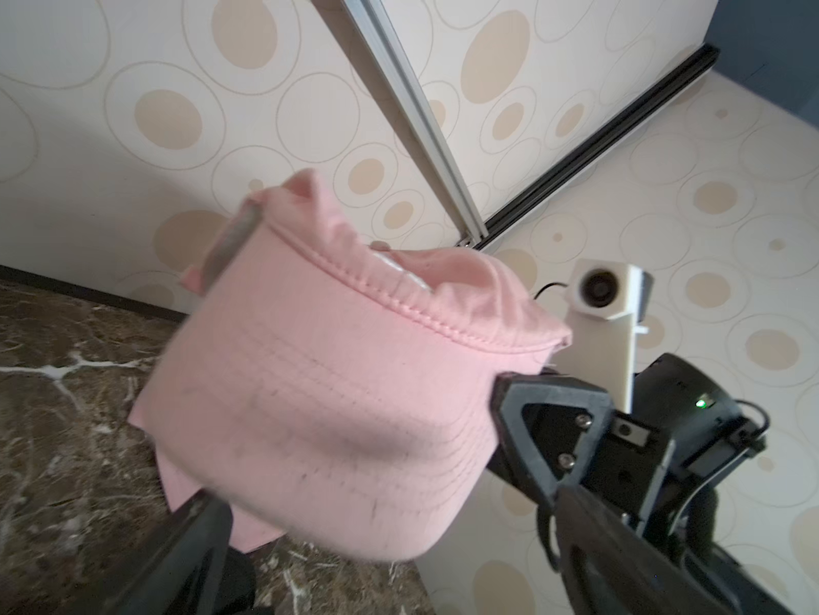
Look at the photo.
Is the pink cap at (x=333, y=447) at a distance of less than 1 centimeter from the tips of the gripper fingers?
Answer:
no
